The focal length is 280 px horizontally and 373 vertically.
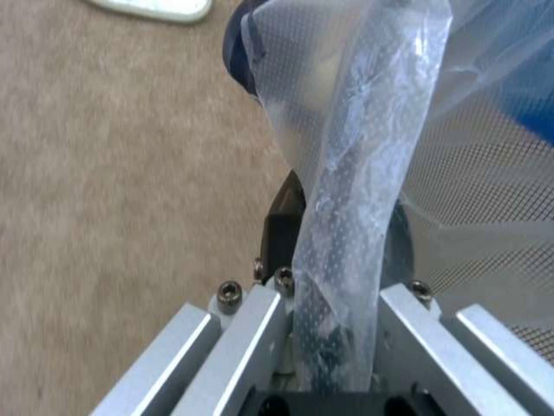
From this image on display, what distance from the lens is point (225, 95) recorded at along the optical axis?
508 mm

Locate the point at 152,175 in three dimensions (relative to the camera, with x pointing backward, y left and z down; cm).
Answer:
(-44.4, 19.6, -4.2)

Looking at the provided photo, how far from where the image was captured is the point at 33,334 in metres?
0.365

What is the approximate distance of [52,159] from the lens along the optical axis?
1.414 feet

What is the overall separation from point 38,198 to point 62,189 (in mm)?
30

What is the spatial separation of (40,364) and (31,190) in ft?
0.613

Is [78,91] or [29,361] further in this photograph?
[78,91]

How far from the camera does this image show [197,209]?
43.8cm

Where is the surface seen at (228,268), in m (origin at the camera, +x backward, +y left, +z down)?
(-0.415, 0.070, 0.064)

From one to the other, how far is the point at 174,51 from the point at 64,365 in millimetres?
419

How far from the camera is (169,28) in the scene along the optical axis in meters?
0.549

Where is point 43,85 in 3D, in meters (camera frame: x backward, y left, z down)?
(-0.470, 0.393, -0.159)

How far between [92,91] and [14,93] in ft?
0.375

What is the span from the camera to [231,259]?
1.383 ft

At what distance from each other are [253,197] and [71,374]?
0.304 m

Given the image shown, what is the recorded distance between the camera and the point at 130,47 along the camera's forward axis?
52.2cm

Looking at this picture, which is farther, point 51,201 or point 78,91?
point 78,91

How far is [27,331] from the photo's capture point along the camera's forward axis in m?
0.365

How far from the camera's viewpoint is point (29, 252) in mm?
384

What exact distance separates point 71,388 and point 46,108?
0.334m

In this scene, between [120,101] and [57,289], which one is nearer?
[57,289]
